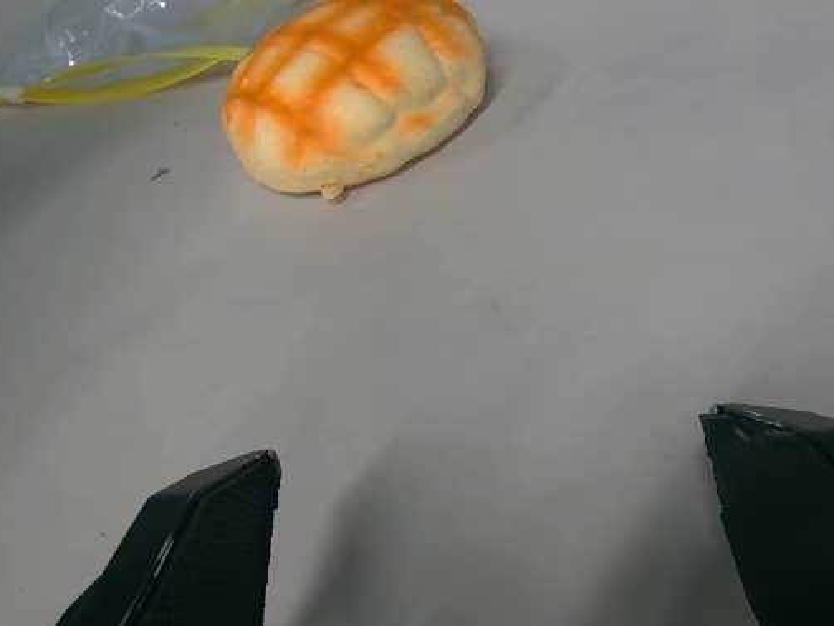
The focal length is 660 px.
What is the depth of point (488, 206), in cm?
17.8
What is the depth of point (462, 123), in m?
0.209
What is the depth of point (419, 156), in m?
0.204
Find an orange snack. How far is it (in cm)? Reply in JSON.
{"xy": [356, 86], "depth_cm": 19.3}
